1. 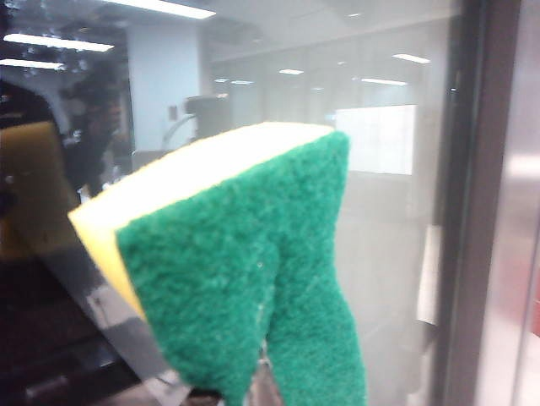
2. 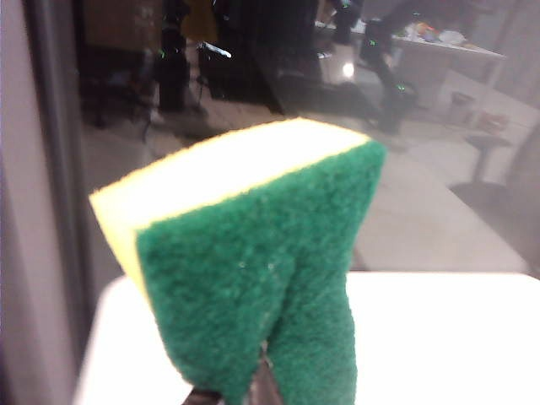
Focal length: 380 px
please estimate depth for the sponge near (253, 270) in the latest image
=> approx. 81 mm
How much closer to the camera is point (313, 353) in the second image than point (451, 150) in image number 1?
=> 484 mm
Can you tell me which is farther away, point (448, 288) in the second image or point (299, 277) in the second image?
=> point (448, 288) in the second image
